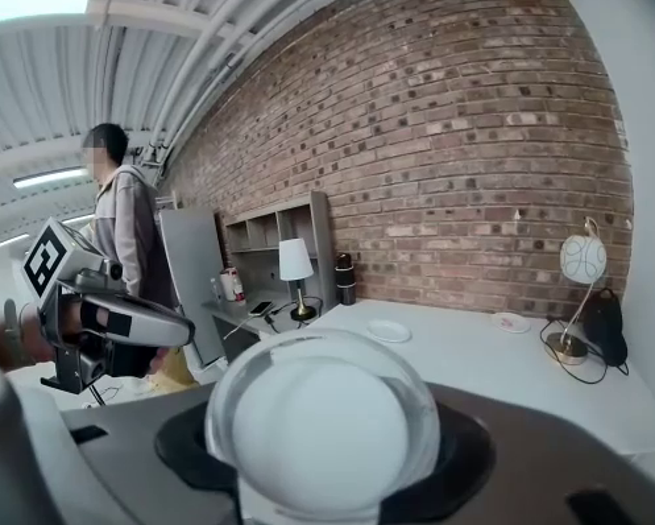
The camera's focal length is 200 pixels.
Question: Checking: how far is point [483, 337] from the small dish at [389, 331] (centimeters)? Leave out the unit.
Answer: 33.9

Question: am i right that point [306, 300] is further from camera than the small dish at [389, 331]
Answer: yep

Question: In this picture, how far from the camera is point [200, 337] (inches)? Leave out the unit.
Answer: 62.5

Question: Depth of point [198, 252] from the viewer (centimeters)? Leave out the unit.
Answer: 160.5

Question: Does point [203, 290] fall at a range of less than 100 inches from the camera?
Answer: yep

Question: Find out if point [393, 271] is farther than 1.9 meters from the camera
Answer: nope

